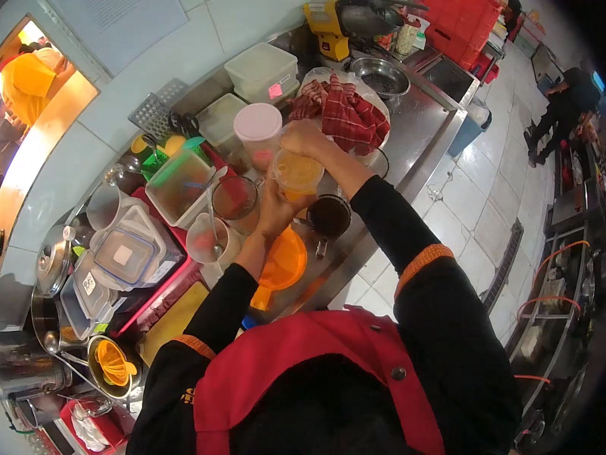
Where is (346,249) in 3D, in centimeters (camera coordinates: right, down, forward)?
(10.6, 5.2, 55.7)

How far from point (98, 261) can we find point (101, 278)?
0.179 feet

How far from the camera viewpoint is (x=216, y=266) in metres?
0.43

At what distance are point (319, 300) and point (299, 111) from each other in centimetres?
44.1

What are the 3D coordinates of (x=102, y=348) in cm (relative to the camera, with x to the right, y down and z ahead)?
(-54.6, 34.6, 40.1)

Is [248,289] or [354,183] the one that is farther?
[248,289]

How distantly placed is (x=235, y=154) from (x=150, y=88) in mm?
301

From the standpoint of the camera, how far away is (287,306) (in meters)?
0.50

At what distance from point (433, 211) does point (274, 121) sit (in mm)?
1411

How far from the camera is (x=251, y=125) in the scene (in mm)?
432

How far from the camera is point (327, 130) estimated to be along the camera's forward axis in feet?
1.62

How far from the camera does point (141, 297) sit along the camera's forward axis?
1.561 feet

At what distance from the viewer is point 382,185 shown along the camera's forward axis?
0.33 m

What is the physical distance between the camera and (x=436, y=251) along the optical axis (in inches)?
9.98

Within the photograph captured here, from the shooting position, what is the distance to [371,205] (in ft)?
1.08

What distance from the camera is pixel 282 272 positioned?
0.51m

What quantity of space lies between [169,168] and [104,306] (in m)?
0.33

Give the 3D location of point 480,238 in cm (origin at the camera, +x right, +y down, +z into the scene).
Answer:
(136.6, 8.2, 140.4)

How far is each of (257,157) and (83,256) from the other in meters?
0.48
